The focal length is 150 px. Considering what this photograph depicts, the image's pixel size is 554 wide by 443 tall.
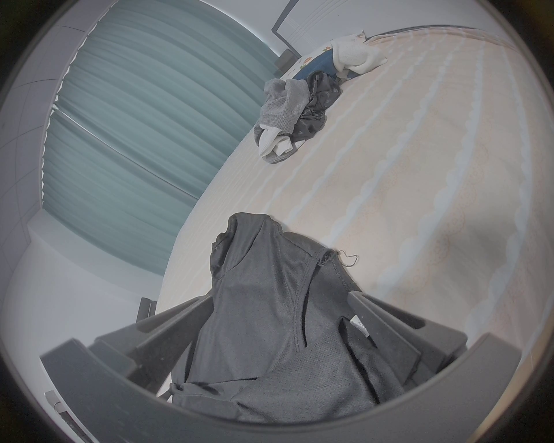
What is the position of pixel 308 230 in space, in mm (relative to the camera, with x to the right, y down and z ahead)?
(42, 11, 193)

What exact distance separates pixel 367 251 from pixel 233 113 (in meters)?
1.532

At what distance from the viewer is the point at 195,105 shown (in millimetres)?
995

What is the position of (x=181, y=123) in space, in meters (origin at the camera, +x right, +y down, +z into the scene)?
(-0.849, -0.883, 1.048)

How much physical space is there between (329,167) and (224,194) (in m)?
0.497

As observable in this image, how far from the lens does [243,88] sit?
3.432 ft

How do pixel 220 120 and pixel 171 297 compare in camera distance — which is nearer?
pixel 171 297

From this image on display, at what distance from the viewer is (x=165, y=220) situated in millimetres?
1558

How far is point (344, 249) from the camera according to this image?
146 mm

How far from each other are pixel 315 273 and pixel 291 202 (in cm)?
13.0

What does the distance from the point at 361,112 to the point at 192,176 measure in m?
1.584

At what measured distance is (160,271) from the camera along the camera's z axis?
1.980m

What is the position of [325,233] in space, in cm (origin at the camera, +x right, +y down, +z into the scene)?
(5.8, 1.4, 17.2)

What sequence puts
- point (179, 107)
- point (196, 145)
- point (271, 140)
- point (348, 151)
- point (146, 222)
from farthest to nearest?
point (146, 222), point (196, 145), point (179, 107), point (271, 140), point (348, 151)

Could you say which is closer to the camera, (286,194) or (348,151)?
(348,151)

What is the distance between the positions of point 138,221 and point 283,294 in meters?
2.100

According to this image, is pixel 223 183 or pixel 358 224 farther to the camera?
pixel 223 183

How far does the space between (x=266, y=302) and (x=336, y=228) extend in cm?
12.8

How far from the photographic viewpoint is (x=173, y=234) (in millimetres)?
1708

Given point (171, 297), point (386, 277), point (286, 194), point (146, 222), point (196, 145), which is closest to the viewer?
point (386, 277)

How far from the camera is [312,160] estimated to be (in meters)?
0.257

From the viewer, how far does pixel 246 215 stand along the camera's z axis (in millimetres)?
319

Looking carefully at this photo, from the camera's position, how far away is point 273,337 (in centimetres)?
14.8
